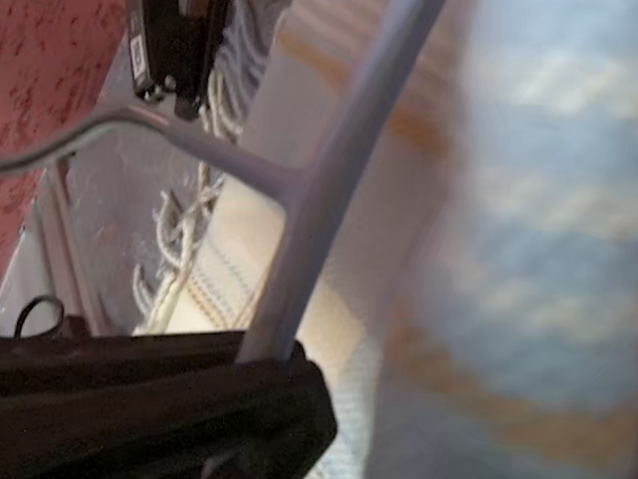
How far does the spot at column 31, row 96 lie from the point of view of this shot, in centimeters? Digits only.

64

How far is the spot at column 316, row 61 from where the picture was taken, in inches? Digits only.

10

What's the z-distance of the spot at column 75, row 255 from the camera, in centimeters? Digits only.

54

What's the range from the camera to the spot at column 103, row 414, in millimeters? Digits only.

95

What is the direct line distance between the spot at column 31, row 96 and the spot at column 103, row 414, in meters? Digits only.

0.60

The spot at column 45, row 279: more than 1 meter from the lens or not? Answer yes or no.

No

